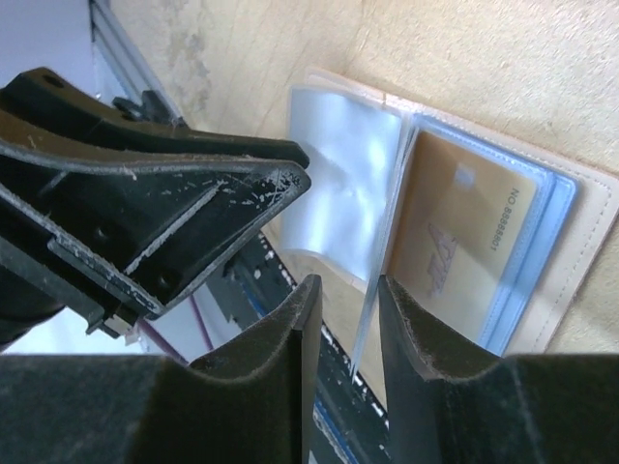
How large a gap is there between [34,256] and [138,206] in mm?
40

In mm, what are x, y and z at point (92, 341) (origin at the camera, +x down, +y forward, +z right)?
(131, 523, -256)

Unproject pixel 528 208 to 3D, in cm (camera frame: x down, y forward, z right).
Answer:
(-0.9, 14.3, 7.8)

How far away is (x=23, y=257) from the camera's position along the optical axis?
16.1 cm

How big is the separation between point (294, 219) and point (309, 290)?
0.154m

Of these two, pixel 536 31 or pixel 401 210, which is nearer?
pixel 536 31

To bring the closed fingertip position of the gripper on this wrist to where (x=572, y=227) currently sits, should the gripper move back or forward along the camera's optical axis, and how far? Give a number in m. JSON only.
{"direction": "back", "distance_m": 0.018}

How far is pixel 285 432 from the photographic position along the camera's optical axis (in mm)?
73

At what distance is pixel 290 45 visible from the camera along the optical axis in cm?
23.6

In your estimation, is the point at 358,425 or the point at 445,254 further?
the point at 358,425

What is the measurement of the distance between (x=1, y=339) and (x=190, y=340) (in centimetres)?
31.3

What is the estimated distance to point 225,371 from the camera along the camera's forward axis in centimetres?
6.9

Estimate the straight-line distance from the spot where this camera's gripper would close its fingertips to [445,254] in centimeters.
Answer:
5.5

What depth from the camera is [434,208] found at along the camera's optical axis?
178mm

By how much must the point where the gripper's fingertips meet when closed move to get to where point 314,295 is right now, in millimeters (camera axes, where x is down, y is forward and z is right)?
(0, -28, -13)

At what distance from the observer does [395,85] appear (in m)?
0.180

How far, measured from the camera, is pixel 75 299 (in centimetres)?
17.0

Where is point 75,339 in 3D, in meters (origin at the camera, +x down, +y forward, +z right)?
(0.129, 0.528, -0.277)

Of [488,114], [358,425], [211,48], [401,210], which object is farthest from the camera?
[211,48]

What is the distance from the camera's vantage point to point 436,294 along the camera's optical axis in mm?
189

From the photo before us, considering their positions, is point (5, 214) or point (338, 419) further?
point (338, 419)

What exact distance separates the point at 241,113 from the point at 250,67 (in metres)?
0.036

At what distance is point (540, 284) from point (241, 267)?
0.820 ft

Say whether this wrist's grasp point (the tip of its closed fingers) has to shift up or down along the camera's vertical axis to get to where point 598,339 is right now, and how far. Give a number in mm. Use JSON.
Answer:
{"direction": "down", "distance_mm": 19}

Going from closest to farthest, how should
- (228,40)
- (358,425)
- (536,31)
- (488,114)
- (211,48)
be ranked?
(536,31) → (488,114) → (358,425) → (228,40) → (211,48)

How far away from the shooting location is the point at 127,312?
0.175 meters

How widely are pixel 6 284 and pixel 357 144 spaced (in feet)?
0.528
